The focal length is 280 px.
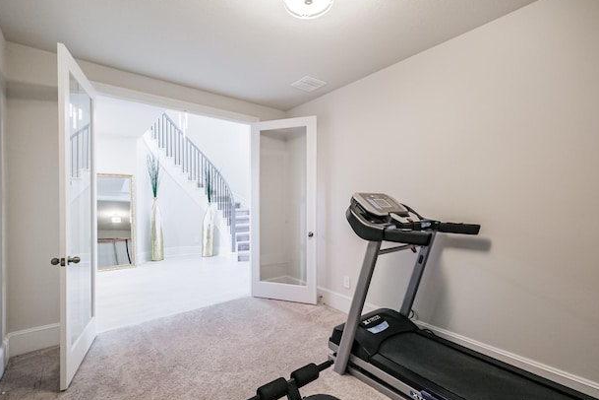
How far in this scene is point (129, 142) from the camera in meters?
5.65

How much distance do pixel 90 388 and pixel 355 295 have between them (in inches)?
76.5

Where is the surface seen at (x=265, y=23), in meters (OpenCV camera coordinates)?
(-0.26, -1.30, 2.06)

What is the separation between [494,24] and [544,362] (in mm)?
2406

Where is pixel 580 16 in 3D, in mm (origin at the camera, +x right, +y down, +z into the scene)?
(1728, -1128, 1765)

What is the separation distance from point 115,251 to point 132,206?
93 centimetres

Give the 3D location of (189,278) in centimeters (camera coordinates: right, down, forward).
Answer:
(-189, 134, 469)

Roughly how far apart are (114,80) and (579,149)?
3.82 meters

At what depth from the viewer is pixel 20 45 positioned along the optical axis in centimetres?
232

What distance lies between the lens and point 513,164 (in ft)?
6.65

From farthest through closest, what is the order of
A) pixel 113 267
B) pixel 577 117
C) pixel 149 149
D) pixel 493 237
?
pixel 149 149
pixel 113 267
pixel 493 237
pixel 577 117

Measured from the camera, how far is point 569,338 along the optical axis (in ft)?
5.88

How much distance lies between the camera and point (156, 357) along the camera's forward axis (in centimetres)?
226

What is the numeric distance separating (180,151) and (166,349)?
5535mm

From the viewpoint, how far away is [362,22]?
208cm

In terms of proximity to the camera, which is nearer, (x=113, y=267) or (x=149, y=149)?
(x=113, y=267)

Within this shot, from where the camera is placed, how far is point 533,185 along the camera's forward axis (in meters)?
1.94

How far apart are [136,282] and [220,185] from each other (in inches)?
123

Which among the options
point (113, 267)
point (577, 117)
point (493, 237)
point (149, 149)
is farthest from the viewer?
point (149, 149)

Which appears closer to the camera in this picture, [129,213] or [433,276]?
[433,276]

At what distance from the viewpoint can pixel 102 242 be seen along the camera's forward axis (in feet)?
17.1

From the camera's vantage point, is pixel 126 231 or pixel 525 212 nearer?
pixel 525 212

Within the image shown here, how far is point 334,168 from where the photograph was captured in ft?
11.1
